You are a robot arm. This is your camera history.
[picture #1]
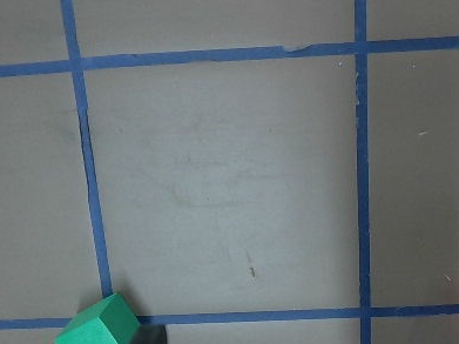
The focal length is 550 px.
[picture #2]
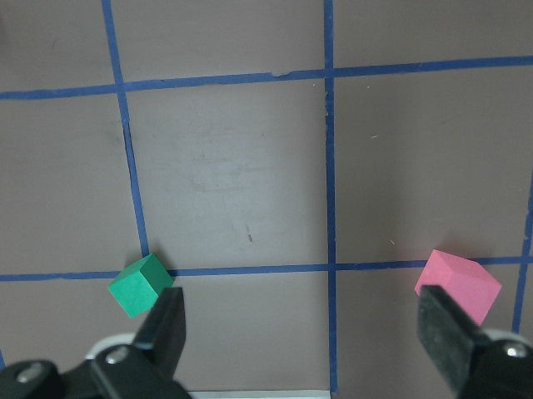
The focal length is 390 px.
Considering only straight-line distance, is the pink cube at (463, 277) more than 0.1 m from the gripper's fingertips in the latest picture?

Yes.

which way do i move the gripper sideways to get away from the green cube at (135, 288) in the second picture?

Right.

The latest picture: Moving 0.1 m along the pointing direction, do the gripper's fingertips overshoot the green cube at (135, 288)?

No.

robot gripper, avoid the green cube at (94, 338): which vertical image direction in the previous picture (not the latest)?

Up.

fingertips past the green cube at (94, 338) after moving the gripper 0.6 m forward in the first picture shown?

Yes.

